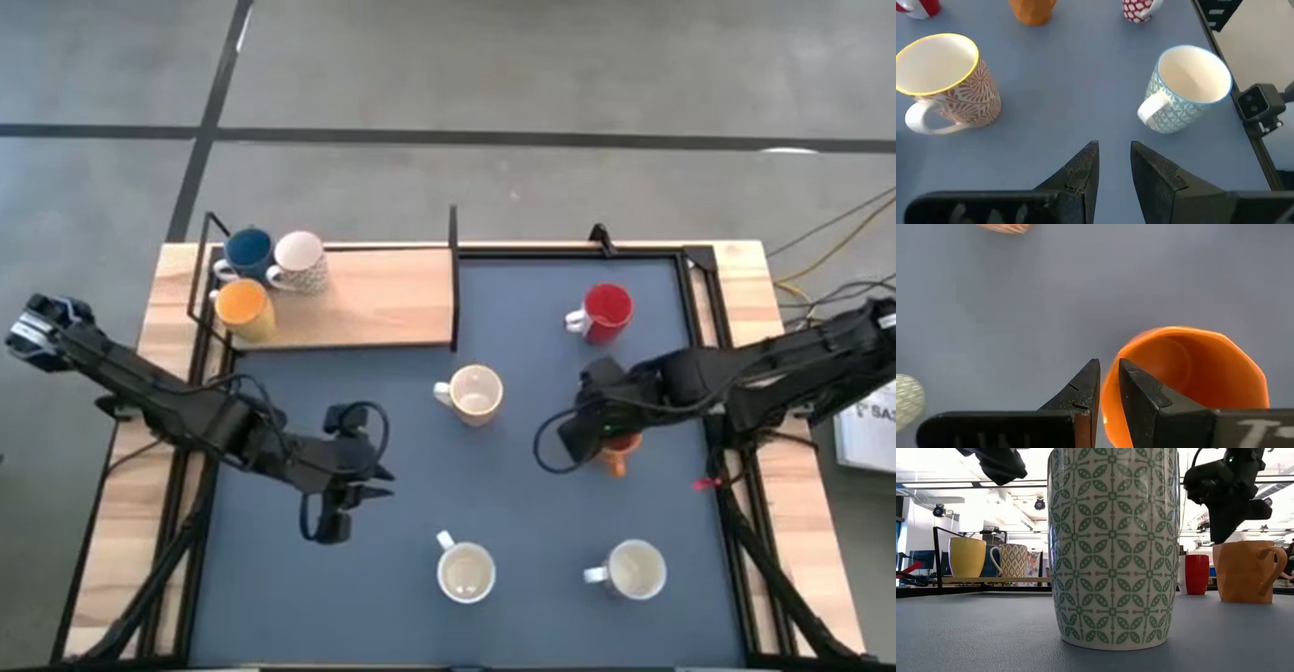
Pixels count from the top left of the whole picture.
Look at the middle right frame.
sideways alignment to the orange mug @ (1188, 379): 6.9 cm to the right
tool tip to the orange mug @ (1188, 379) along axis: 5.1 cm
